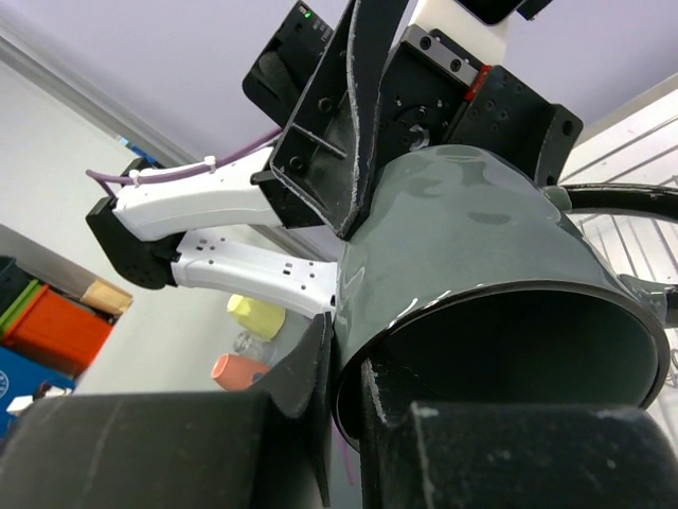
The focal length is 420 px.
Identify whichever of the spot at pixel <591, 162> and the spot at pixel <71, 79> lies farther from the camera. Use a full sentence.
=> As for the spot at pixel <591, 162> and the spot at pixel <71, 79>, the farther away is the spot at pixel <71, 79>.
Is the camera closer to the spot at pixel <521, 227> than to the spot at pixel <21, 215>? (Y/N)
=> Y
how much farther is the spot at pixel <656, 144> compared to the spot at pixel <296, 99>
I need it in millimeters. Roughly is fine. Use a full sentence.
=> Compared with the spot at pixel <296, 99>, the spot at pixel <656, 144> is farther from the lens by 178 mm.
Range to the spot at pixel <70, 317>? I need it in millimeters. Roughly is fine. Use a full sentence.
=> The spot at pixel <70, 317> has a depth from the camera of 2133 mm.
